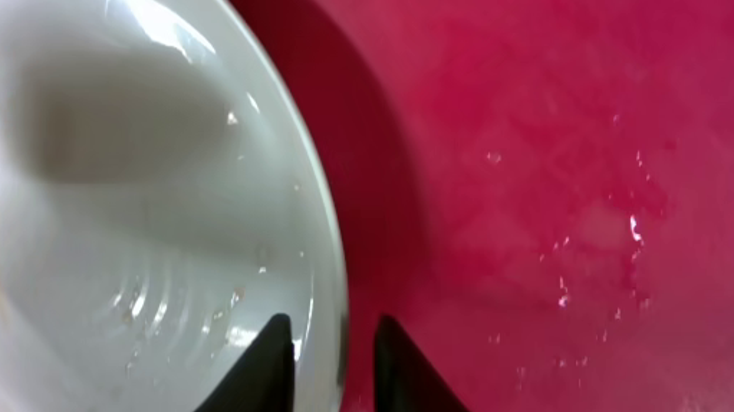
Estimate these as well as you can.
[request] How far ahead of the fingertips, along the gripper's axis, is the round white shallow plate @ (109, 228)?
[reply] 3.5 cm.
[request] The gripper must shift which way to line up with the round white shallow plate, left or right?
[reply] Left, no doubt.
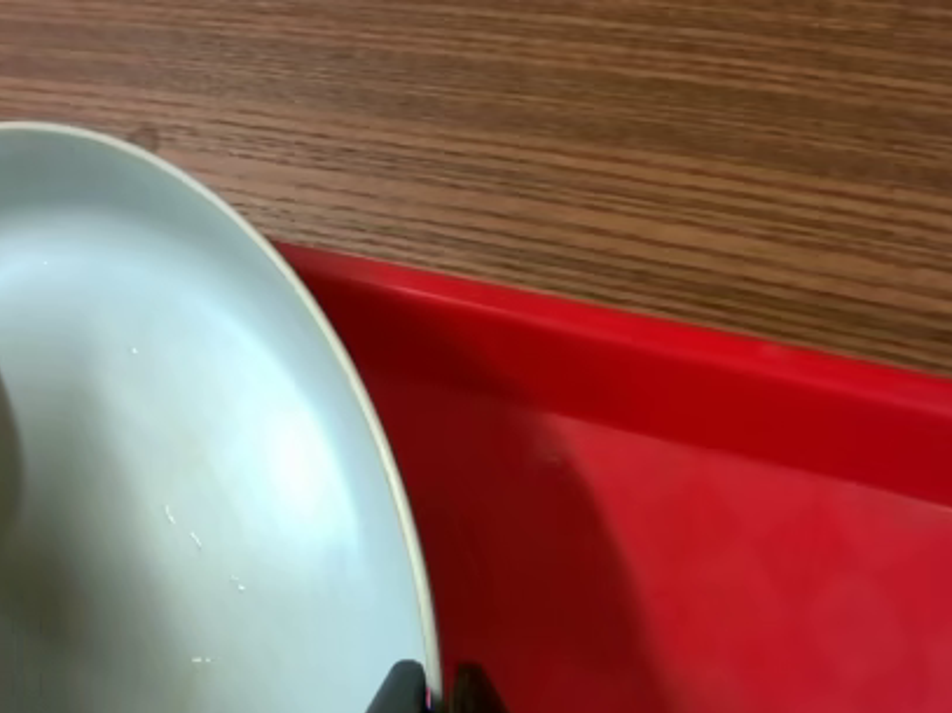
[request] How far ahead of the fingertips, along the gripper's axis, is the red tray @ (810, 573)?
[reply] 2.3 cm.
[request] The gripper must shift which way to line up with the red tray, left or right?
[reply] Right, no doubt.
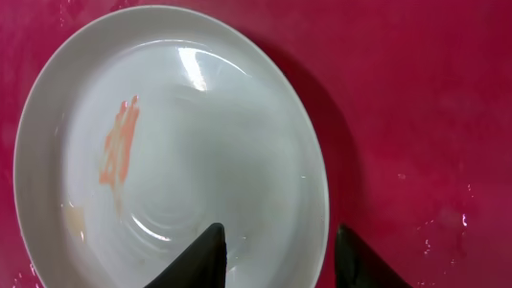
[request] How far ahead of the fingertips, along the gripper's axis, is the white plate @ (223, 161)?
[reply] 6.5 cm.
[request] The gripper must shift which way to line up with the white plate, left or right?
[reply] Left, no doubt.
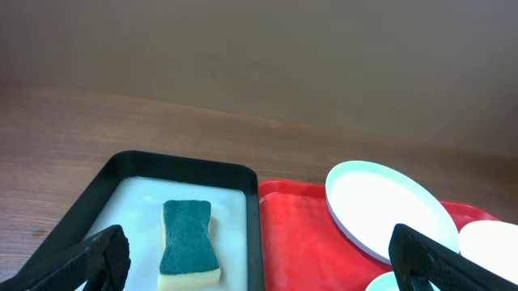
[request] How far ahead of the fingertips, along the gripper's axis, is the sponge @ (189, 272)?
[reply] 8.5 cm.
[request] The gripper must shift which way to line up with the sponge, left or right?
[reply] Left, no doubt.
